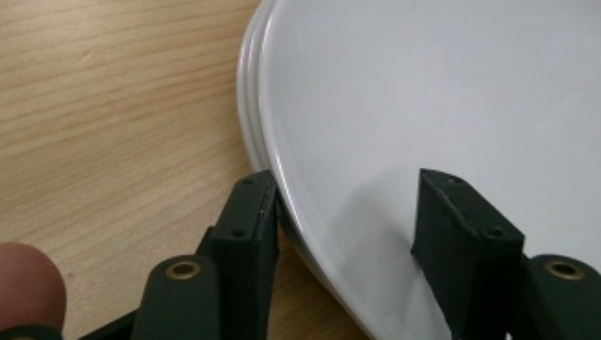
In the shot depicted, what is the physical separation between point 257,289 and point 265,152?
0.039m

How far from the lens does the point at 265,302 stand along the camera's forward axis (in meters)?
0.078

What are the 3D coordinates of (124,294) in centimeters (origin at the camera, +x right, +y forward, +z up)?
(-4.7, 10.7, -3.3)

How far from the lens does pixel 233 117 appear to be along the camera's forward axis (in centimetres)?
14.6

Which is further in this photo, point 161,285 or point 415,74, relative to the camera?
point 415,74

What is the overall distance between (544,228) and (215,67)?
131 millimetres

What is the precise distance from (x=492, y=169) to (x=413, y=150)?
36 mm

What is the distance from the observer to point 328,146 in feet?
0.361

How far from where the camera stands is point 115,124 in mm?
132

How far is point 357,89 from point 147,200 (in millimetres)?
75

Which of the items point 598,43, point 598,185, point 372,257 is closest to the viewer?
point 372,257

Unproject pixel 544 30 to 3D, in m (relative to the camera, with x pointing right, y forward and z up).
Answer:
(0.115, 0.186, 0.066)

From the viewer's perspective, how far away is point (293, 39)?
0.124m

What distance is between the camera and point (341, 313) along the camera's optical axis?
119 mm

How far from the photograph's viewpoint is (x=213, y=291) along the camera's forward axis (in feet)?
0.204

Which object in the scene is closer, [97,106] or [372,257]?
[372,257]

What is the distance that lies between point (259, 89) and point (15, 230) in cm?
7.6

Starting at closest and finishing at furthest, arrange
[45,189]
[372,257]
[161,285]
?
[161,285]
[372,257]
[45,189]

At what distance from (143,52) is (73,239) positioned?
2.91 inches

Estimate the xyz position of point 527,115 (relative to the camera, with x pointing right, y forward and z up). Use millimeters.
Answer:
(96, 166, 23)

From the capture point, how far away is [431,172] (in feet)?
0.305

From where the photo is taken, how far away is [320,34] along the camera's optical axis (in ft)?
0.440

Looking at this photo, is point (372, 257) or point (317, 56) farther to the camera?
point (317, 56)
